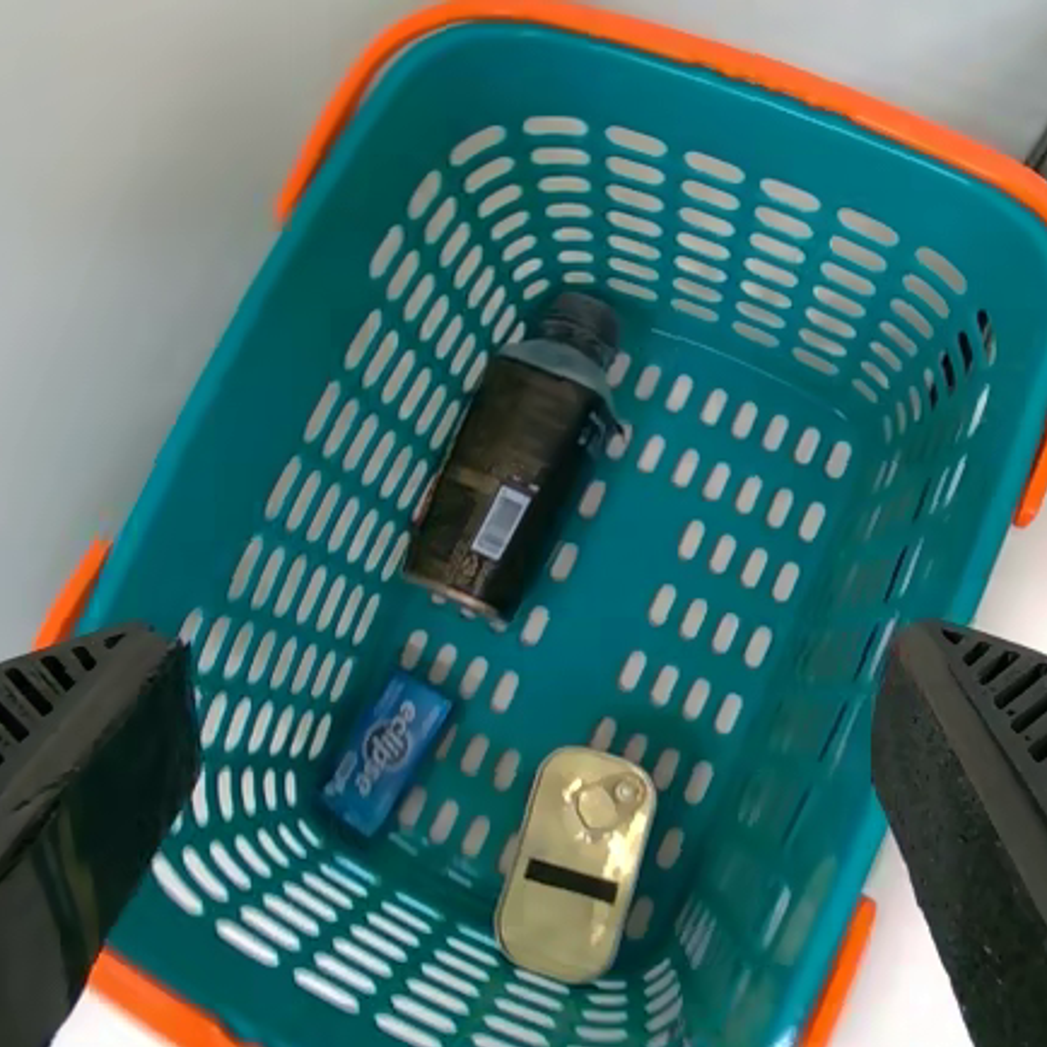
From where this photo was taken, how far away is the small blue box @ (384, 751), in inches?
18.3 inches.
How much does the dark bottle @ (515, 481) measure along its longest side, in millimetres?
It measures roughly 164 millimetres.
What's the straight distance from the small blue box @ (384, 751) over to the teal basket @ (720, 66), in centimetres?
33.6 centimetres
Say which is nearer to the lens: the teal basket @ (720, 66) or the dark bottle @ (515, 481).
Looks like the teal basket.
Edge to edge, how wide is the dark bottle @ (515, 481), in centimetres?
Best guess: 6.0 centimetres.
